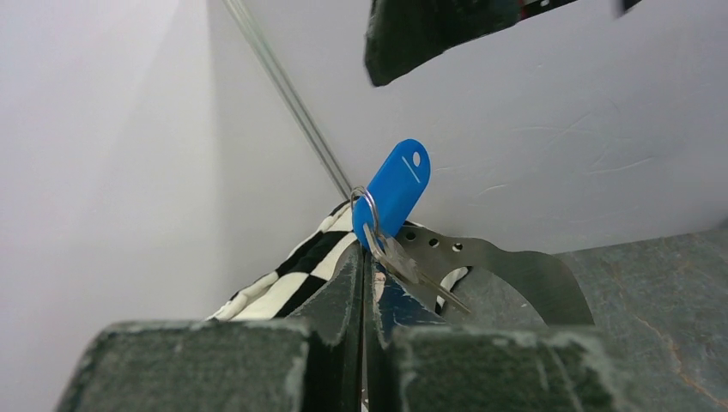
* **sensor-to-spot at pixel (620,104) distance (centimetres):** 62.1
* **the spot at pixel (605,289) to the spot at pixel (310,152) straight line (centimetres):** 68.9
* **more remote of the spot at pixel (151,317) and the spot at pixel (310,152):** spot at pixel (310,152)
* **distant one of the spot at pixel (703,288), the spot at pixel (605,289):** spot at pixel (605,289)
* **depth of the spot at pixel (623,166) (centimetres):** 66.6
